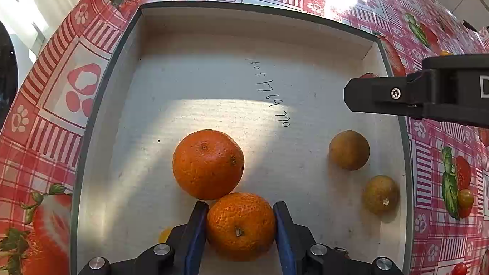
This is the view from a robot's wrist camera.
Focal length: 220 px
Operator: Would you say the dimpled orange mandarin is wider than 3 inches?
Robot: No
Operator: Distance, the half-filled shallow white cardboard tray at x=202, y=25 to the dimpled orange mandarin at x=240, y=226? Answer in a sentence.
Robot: The distance from the half-filled shallow white cardboard tray to the dimpled orange mandarin is 6.1 inches.
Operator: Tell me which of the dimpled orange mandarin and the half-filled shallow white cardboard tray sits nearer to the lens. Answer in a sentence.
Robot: The dimpled orange mandarin and the half-filled shallow white cardboard tray differ in depth, and the closer of them is the dimpled orange mandarin.
